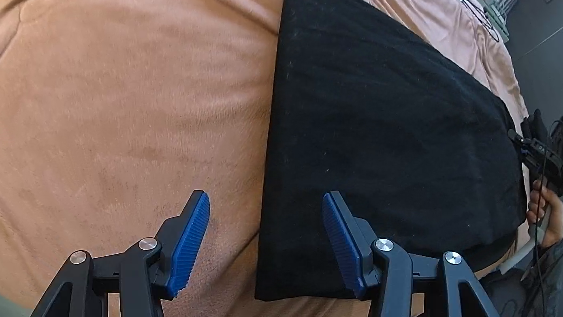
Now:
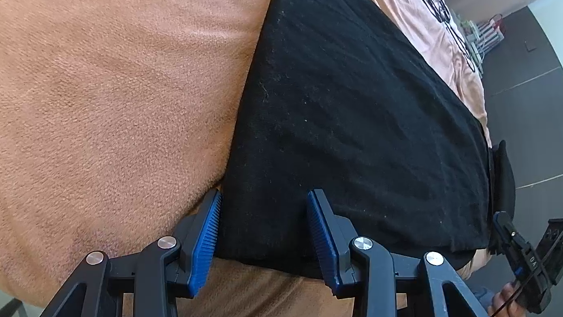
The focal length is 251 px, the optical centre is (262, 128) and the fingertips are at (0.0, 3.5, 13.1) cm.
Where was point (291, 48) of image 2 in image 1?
[306, 100]
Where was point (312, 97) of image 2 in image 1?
[332, 145]
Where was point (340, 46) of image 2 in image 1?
[357, 74]
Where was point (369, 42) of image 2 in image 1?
[386, 56]
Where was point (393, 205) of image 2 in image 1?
[421, 225]
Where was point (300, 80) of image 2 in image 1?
[320, 131]
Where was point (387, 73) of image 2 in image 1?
[411, 83]
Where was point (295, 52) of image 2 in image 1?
[311, 102]
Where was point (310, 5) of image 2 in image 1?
[318, 40]
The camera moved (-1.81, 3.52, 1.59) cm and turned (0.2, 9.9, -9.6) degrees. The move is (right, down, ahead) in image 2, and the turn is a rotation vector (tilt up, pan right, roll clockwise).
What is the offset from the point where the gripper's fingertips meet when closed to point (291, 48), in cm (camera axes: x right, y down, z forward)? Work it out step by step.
Match in image 1: (306, 100)
Lens distortion: small
Without the rotation = (306, 100) rotated by (-0.2, -9.9, 9.6) degrees = (266, 105)
Shift in y = 105 − 48 = 57 px
Pixels from centre = 105 − 128 = -23 px
Depth = (focal length × move down − pixels from centre × move ahead) ÷ shift = (251 × 3.52 − (-23) × 1.59) ÷ 57 = (883.52 − (-36.57)) ÷ 57 = 920.09 ÷ 57 = 16.1 cm
Right of the camera ≈ 2.0 cm
Down from the camera ≈ -5.4 cm
From the fingertips = (right, down, depth) − fingertips = (2.0, -5.4, 16.1) − (0.0, 3.5, 13.1) = (2.0, -8.9, 3.0) cm
Would closing now pinch that exact spot? no
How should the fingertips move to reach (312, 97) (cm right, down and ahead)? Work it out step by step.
Match in image 1: (332, 145)
Lens distortion: small
Without the rotation = (332, 145) rotated by (-0.2, -9.9, 9.6) degrees = (283, 153)
Shift in y = 153 − 97 = 56 px
Pixels from centre = 153 − 128 = 25 px
Depth = (focal length × move down − pixels from centre × move ahead) ÷ shift = (251 × 3.52 − 25 × 1.59) ÷ 56 = (883.52 − 39.75) ÷ 56 = 843.77 ÷ 56 = 15.1 cm
Right of the camera = (x − centre x) × depth ÷ focal length = (312 − 262) × 15.1 ÷ 251 = 3.0 cm
Down from the camera = (y − centre y) × depth ÷ focal length = (97 − 128) × 15.1 ÷ 251 = -1.9 cm
From the fingertips = (right, down, depth) − fingertips = (3.0, -1.9, 15.1) − (0.0, 3.5, 13.1) = (3.0, -5.4, 2.0) cm
Would closing now pinch that exact spot? no
